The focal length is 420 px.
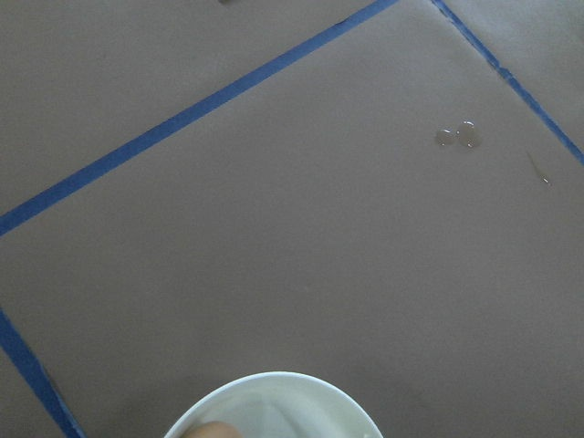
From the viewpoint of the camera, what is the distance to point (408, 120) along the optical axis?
0.322 meters

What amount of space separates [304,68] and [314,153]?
0.223ft

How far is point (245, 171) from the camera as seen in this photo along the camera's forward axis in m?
0.276

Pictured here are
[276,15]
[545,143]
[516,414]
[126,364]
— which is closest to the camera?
[126,364]

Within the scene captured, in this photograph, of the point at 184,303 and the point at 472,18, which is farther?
the point at 472,18

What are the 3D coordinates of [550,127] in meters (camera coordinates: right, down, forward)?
(0.219, -0.080, 0.360)

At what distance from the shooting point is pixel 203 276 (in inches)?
9.79

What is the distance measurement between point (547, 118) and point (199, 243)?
312 millimetres

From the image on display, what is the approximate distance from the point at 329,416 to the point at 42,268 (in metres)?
0.173

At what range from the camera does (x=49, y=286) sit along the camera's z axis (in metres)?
0.227

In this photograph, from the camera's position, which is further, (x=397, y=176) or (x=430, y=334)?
(x=397, y=176)

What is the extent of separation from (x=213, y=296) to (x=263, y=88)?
0.148 meters

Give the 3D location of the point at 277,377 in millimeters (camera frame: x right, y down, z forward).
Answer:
(-7, 78, 213)

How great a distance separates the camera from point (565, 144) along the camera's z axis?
0.357 meters

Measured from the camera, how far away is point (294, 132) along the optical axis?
293 mm

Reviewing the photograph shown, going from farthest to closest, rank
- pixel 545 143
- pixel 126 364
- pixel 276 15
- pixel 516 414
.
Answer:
1. pixel 545 143
2. pixel 276 15
3. pixel 516 414
4. pixel 126 364

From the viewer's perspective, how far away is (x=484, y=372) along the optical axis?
0.275 meters

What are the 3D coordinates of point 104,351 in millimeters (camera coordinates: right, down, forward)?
(-99, 69, 224)

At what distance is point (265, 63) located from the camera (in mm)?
304

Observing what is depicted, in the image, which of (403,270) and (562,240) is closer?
(403,270)

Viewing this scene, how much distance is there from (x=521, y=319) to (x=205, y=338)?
0.215m

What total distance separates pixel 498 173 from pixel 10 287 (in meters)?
0.333

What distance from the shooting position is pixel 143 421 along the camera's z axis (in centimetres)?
21.9
